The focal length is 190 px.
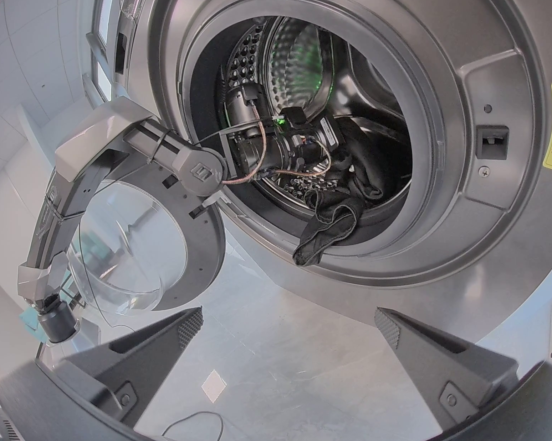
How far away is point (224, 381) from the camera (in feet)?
1.55

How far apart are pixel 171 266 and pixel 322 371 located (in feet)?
1.49

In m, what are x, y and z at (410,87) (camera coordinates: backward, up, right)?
(-0.076, 0.076, 0.077)

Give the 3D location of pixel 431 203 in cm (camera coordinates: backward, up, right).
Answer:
(-11.9, 1.3, 12.3)

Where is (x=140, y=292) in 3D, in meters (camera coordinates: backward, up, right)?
(-0.385, -0.178, -0.336)

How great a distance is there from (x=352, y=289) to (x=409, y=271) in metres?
0.13

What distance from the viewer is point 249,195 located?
35.5 centimetres

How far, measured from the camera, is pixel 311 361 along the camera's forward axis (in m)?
0.42

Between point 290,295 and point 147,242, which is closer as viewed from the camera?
point 147,242

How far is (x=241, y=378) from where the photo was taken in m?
0.46

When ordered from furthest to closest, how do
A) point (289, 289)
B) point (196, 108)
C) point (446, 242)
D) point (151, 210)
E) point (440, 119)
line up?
point (289, 289) → point (151, 210) → point (196, 108) → point (446, 242) → point (440, 119)

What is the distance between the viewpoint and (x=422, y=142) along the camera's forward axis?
94 mm

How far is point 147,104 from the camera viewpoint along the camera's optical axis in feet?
0.85

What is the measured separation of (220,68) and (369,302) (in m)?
0.45

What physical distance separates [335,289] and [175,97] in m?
0.44

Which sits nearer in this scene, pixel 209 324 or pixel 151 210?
pixel 151 210

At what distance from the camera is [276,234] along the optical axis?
340mm

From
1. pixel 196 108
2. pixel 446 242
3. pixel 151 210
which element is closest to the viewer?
pixel 446 242

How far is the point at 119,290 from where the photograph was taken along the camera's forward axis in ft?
1.23

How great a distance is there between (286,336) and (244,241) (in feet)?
1.05

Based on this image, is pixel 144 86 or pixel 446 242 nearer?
pixel 446 242

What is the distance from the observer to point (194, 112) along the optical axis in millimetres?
224

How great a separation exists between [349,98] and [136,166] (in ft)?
1.44
